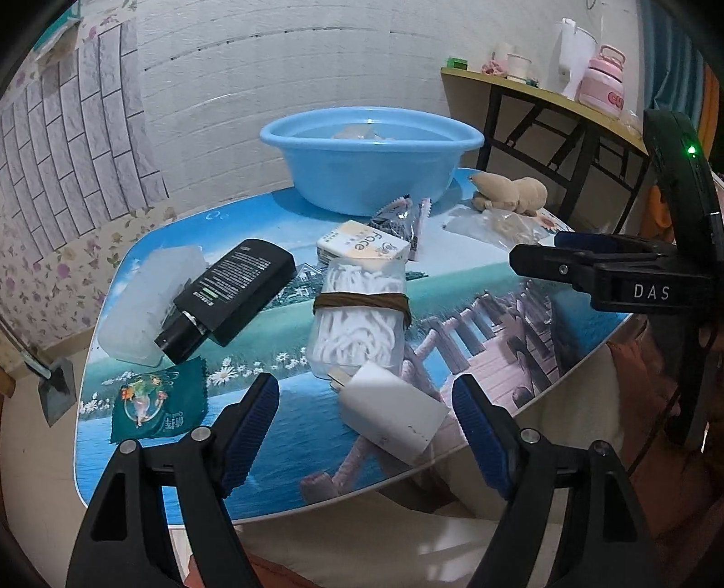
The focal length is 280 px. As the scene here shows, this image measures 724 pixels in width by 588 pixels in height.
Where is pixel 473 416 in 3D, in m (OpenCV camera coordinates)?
(0.039, 0.043, 0.086)

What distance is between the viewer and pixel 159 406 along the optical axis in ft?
0.429

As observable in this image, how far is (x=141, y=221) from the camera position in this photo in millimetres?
629

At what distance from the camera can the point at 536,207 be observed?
298 mm

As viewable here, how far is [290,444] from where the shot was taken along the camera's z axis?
13.0 cm

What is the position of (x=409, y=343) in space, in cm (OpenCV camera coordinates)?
(3.1, 3.2, 17.7)

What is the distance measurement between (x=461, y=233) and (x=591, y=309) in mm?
156

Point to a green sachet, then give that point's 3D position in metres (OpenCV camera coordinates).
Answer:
(158, 403), at (-0.129, 0.068, 0.132)

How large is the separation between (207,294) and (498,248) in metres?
0.265

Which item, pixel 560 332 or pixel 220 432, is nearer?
pixel 220 432

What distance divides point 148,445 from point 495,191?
0.391m

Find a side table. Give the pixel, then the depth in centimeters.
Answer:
[543, 103], 62.2 centimeters

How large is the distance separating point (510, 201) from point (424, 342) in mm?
217

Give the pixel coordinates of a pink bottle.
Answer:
(602, 86)

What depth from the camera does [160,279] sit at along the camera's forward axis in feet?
0.602

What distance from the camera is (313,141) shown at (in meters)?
0.198

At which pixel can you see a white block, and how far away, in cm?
(391,412), 10.8 cm

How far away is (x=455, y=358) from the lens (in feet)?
0.552

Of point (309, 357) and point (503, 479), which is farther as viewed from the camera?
point (309, 357)

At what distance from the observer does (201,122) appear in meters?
0.541

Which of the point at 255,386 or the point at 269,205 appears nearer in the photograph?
the point at 255,386

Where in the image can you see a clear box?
(144, 303)

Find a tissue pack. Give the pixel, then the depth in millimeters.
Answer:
[362, 242], 218 millimeters
